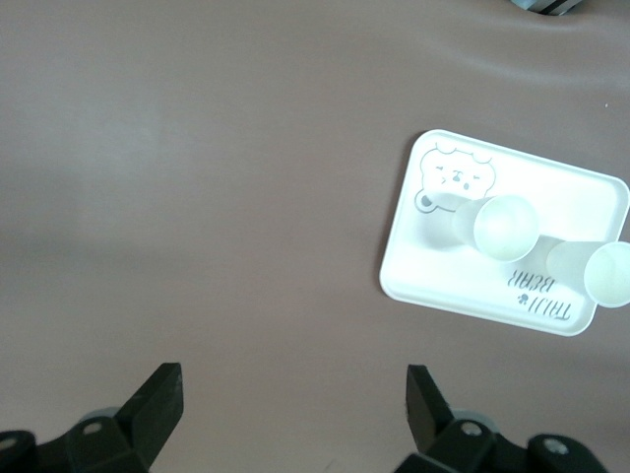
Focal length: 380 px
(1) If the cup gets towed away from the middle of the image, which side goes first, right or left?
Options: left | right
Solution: right
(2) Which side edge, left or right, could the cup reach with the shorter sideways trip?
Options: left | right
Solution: right
